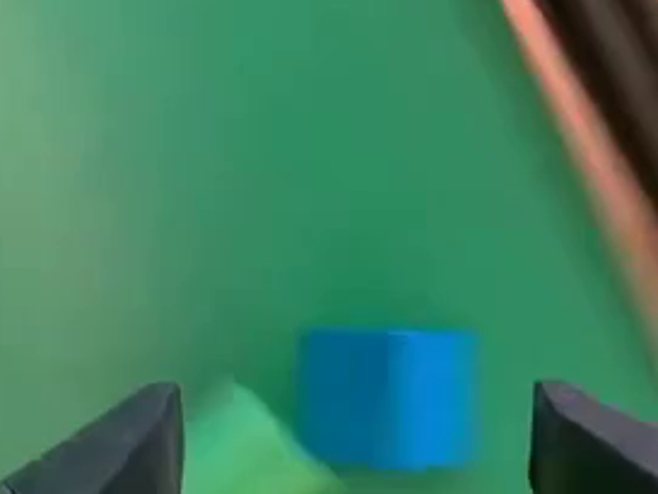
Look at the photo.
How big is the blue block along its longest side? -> 4.2 cm
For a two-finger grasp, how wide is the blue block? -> 3.0 cm
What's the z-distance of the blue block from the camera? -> 17.1 cm
